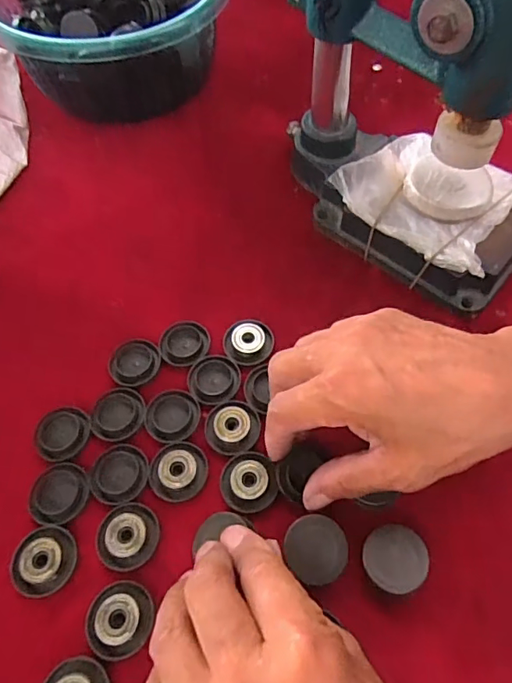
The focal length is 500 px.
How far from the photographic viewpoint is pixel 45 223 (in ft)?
1.265

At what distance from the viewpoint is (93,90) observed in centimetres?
41.3

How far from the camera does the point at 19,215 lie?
39.4 centimetres

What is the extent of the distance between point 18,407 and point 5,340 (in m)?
0.048

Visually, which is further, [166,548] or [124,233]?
[124,233]

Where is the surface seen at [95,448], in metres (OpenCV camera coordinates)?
(-0.094, 0.062, 0.305)

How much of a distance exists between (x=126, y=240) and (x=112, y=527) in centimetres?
20.9

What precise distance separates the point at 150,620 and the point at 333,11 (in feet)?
1.144

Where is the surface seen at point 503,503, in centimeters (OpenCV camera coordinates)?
(14.2, 9.1, 28.1)

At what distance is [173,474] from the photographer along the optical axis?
0.291 meters

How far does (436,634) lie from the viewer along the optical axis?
0.842 feet

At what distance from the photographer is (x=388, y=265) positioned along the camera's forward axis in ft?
1.155

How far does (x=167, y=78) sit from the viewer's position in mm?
421

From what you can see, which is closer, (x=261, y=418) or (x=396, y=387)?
(x=396, y=387)

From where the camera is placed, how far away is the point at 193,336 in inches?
13.29

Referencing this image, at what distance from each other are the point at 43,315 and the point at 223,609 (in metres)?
0.235

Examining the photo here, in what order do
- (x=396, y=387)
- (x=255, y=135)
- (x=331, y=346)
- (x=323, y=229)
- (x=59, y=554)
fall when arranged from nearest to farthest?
(x=396, y=387) → (x=331, y=346) → (x=59, y=554) → (x=323, y=229) → (x=255, y=135)

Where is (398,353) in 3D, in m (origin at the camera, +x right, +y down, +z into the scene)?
(0.068, 0.005, 0.231)

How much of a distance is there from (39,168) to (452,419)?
383 millimetres

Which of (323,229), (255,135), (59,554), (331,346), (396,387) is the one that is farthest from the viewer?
(255,135)

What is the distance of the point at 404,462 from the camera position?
0.228 metres

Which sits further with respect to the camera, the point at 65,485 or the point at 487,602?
the point at 65,485

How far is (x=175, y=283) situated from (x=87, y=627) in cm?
21.6
